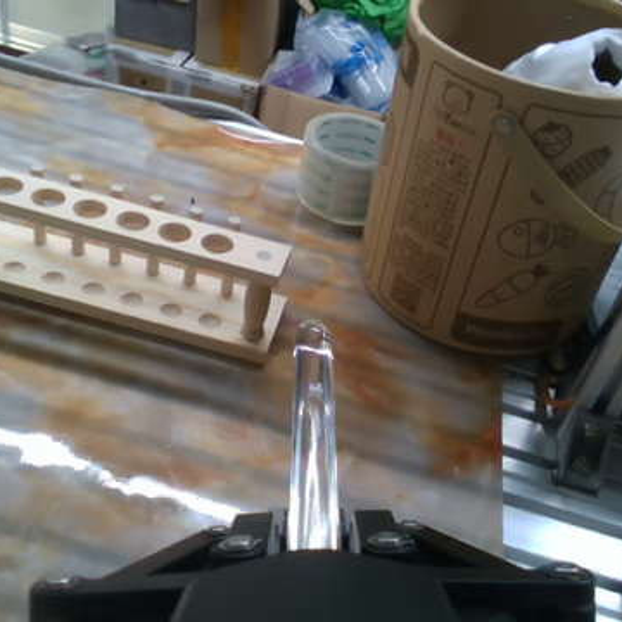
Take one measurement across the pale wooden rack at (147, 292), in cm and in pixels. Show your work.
Real size ~ 9.4 cm
Opposite edges: (87, 315), (122, 188)
Size in pixels = sqrt((122 - 87)**2 + (315 - 188)**2) = 132 px
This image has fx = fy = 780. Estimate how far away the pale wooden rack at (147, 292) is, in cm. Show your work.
Depth = focal length * real size / size in pixels = 780 * 9.4 / 132 = 55.5 cm
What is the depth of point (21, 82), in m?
0.79
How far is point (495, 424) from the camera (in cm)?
55.3
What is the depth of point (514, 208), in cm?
51.3
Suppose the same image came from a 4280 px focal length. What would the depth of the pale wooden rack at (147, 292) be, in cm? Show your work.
Depth = focal length * real size / size in pixels = 4280 * 9.4 / 132 = 304.8 cm
